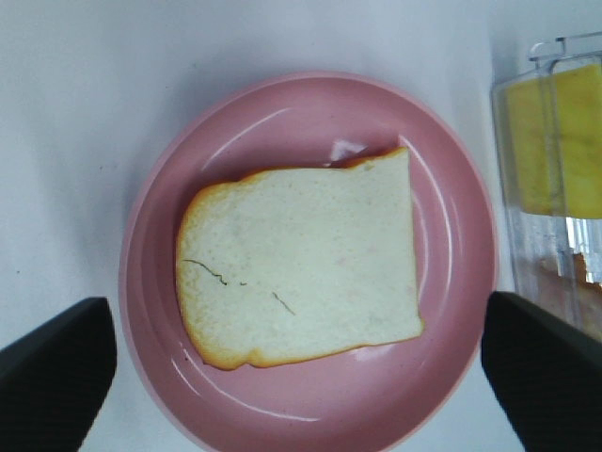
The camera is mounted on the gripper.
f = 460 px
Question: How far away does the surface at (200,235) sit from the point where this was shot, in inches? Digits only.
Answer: 8.8

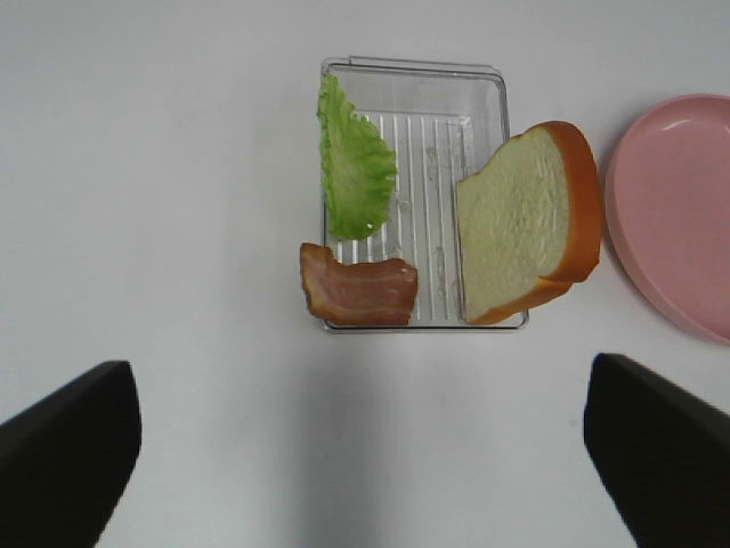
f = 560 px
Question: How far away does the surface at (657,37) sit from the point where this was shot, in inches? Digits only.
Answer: 20.2

